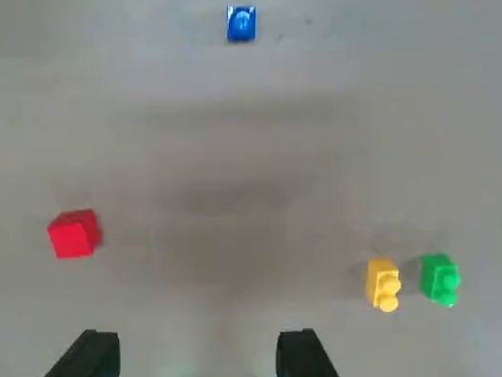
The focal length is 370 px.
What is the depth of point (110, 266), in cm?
56.5
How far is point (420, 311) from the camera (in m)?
0.614
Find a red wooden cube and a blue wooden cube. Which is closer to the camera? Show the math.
Red wooden cube: at (75, 233), depth ≈ 48.2 cm
Blue wooden cube: at (241, 15), depth ≈ 39.6 cm
Comparison: 39.6 < 48.2
Answer: blue wooden cube
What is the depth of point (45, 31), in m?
0.431
